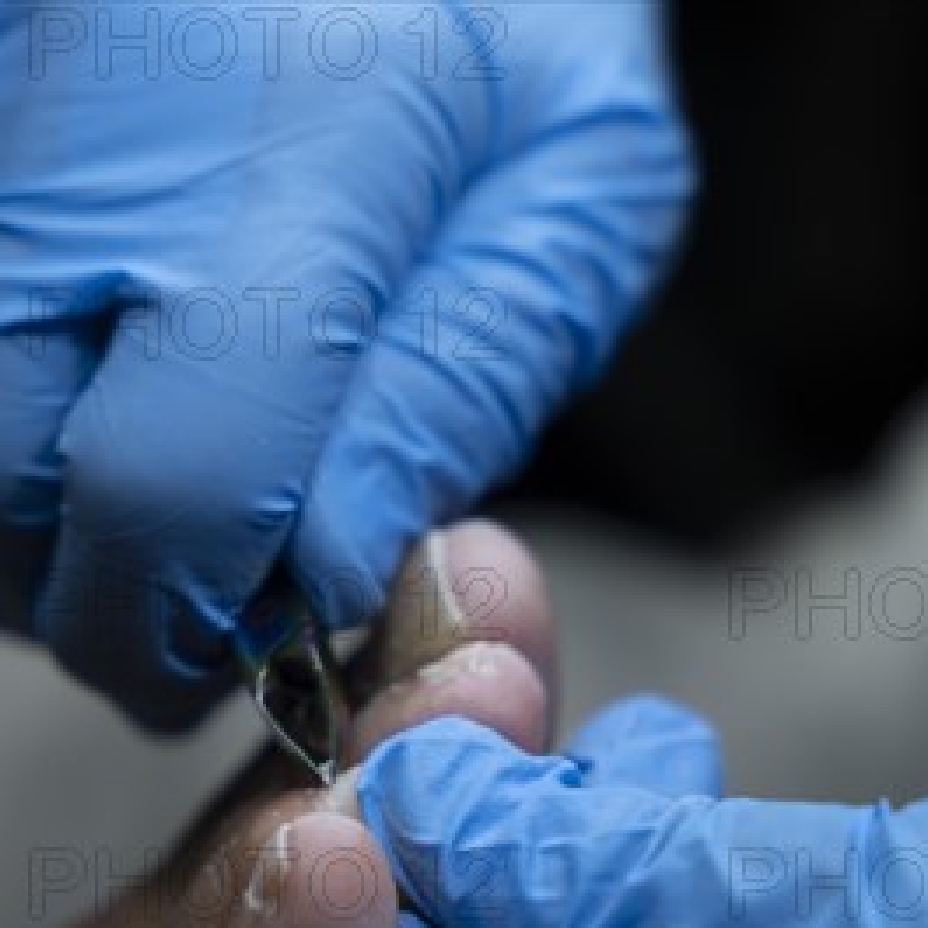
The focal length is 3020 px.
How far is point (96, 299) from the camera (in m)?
0.35
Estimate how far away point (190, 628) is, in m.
0.35
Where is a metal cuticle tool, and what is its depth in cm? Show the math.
Pixel: (295, 677)
Opposite edges: (264, 590), (330, 786)
Size in the image = sqrt((330 - 264)^2 + (786 - 590)^2) = 207 px
True size: about 2.4 cm
Depth = focal length * true size / size in the image = 3020 * 2.4 / 207 = 35.0 cm
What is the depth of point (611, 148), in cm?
37.1
